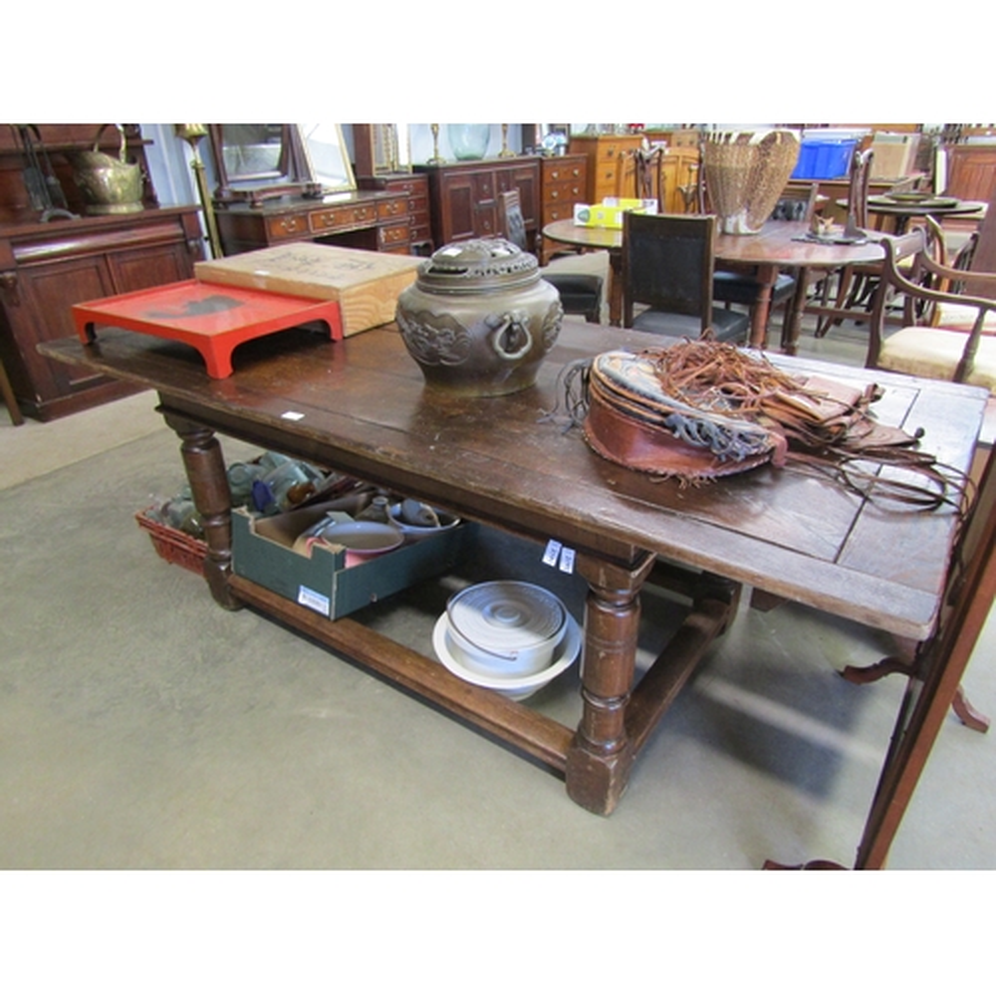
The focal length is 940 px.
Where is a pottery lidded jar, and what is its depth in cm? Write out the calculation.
Location: (479, 319)
Edges: (425, 377), (536, 261)
Apparent span = sqrt((536 - 425)^2 + (377 - 261)^2) = 161 px
Actual span ≈ 28.8 cm
Depth = focal length * actual span / apparent span = 940 * 28.8 / 161 = 168.1 cm
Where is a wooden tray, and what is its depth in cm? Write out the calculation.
Location: (206, 317)
Edges: (72, 315), (341, 317)
Apparent span = sqrt((341 - 72)^2 + (317 - 315)^2) = 269 px
Actual span ≈ 57.2 cm
Depth = focal length * actual span / apparent span = 940 * 57.2 / 269 = 199.9 cm
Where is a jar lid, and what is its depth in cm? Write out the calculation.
Location: (479, 267)
Edges: (419, 271), (538, 263)
Apparent span = sqrt((538 - 419)^2 + (271 - 263)^2) = 119 px
Actual span ≈ 21.5 cm
Depth = focal length * actual span / apparent span = 940 * 21.5 / 119 = 169.8 cm
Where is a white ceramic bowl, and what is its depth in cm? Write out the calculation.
Location: (508, 684)
Edges: (437, 656), (570, 664)
Apparent span = sqrt((570 - 437)^2 + (664 - 656)^2) = 133 px
Actual span ≈ 27.3 cm
Depth = focal length * actual span / apparent span = 940 * 27.3 / 133 = 192.9 cm
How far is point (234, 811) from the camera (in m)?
1.797
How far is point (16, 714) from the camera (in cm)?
204.1
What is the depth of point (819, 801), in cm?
178.9
